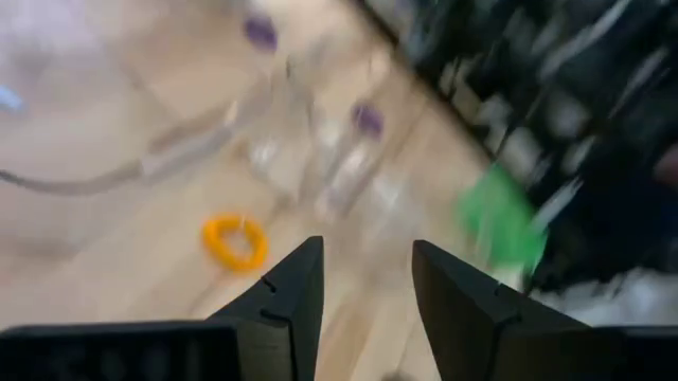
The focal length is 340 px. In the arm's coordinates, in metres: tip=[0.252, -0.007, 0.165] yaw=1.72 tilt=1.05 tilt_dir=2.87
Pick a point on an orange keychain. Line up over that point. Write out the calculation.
Orange keychain: pixel (222, 223)
Where the gripper would land: (212, 331)
Gap right in the picture: about -0.008 m, after correcting for the viewing angle (in raw pixels, the point is right of the landing spot)
Gap up in the picture: about 0.075 m
Picture right, in the arm's axes = (cos(yaw), sin(yaw)) = (cos(1.72), sin(1.72)) = (-0.149, 0.989)
Picture up, in the arm's axes = (-sin(yaw), cos(yaw)) = (-0.989, -0.149)
Move = gap right * picture right + gap up * picture up = -0.008 * (-0.149, 0.989) + 0.075 * (-0.989, -0.149) = (-0.073, -0.019) m
Goal = tip + move = (0.252, -0.007) + (-0.073, -0.019) = (0.179, -0.026) m
Distance to move = sqrt((-0.073)^2 + (-0.019)^2) = 0.075 m
Lined up before moving (within 0.02 m)? 0.075 >= 0.02, so no
